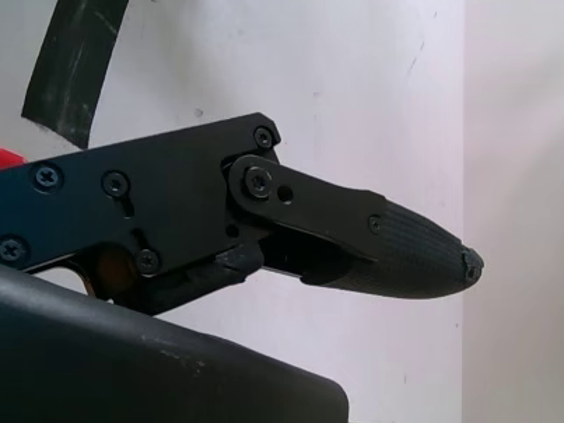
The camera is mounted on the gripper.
Please tell me the depth of point <563, 24> as seen from the camera. In cm, please. Just the number. 74.7
How far would I have to move to get from point <179, 377> to point <365, 158> in a straight line (cm)? Just the number. 40.0
Which is closest to the camera between point <365, 158> and point <545, 257>? point <365, 158>
